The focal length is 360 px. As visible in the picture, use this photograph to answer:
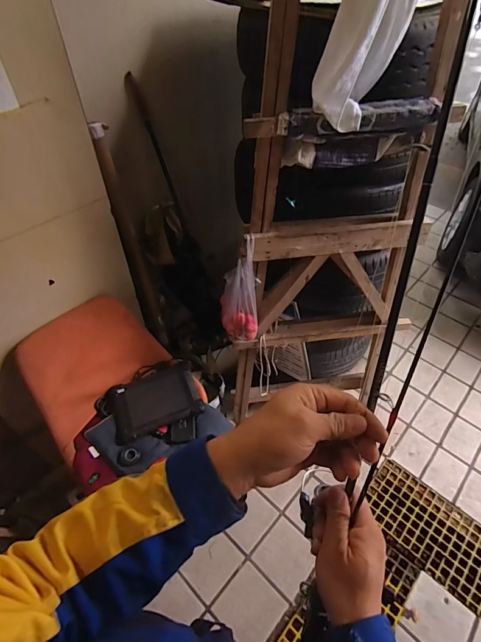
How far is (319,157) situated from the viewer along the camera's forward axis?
962mm

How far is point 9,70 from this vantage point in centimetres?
78.0

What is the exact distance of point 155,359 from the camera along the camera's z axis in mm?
1404

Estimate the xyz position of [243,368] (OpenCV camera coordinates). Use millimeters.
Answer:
(11, 188, 1443)

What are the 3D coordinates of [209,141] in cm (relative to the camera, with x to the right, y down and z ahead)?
(-11.9, -69.5, 140.1)

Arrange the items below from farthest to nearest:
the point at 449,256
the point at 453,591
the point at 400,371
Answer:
the point at 449,256, the point at 400,371, the point at 453,591

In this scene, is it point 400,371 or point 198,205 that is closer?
point 198,205

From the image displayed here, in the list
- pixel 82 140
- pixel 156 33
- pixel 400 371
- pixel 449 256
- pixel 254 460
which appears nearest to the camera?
pixel 254 460

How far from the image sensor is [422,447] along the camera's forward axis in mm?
1676

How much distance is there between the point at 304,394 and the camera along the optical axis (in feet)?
1.172

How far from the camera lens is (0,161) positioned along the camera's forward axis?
2.848 feet

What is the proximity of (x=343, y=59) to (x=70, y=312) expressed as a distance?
104.7 centimetres

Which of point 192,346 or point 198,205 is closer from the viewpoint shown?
point 198,205

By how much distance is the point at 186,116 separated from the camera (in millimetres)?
1296

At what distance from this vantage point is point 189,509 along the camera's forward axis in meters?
0.334

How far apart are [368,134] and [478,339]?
168.0 centimetres

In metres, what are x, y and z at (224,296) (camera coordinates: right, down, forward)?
(-0.053, -0.082, 1.228)

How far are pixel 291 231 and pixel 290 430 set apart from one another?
2.797 feet

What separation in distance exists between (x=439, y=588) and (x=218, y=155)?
184.0 centimetres

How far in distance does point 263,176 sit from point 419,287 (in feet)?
6.506

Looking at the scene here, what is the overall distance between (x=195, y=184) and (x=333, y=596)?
1.402m

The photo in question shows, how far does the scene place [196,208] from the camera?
151.6cm

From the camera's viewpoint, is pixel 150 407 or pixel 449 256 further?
pixel 449 256
